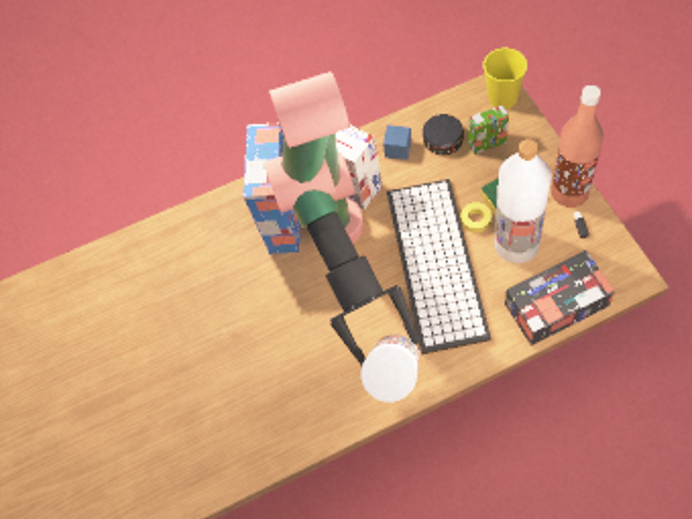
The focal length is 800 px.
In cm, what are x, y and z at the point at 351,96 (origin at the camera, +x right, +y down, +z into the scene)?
(2.0, -51.5, 255.0)

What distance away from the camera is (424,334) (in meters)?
1.441

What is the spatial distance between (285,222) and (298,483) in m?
0.802

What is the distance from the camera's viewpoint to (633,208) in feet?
7.301

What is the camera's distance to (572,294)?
4.543 feet

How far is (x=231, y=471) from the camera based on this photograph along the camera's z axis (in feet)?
4.554

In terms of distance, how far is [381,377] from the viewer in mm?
1076

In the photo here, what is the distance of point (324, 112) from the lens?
1.091 meters

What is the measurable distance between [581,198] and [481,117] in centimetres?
25.4

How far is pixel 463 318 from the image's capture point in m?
1.446

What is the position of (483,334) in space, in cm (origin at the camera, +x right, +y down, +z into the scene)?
(25.1, 13.7, 142.8)

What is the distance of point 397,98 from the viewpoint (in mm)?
2523

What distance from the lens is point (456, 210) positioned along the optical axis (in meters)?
1.560

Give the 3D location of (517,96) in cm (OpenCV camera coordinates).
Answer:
(36.4, -34.4, 166.4)

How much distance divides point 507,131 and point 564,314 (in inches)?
18.31

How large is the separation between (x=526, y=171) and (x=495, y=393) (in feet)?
2.948
